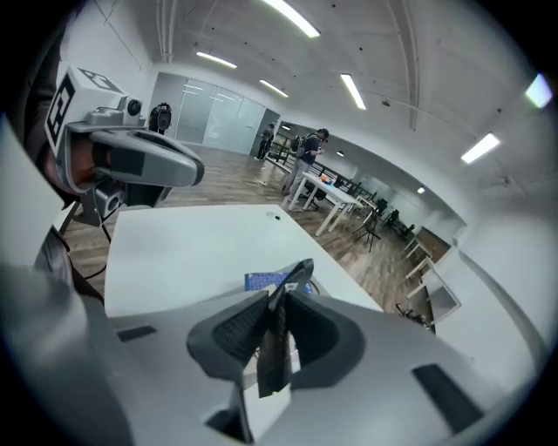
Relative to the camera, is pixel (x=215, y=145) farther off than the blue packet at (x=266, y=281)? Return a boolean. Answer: true
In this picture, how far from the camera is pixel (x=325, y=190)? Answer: 187.4 centimeters
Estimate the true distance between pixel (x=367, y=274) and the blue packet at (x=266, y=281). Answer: 229.8 centimeters
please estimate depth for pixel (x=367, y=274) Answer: 184.6 centimeters
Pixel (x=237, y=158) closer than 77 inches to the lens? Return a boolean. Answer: false
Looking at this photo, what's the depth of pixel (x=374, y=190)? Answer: 481.0 centimeters
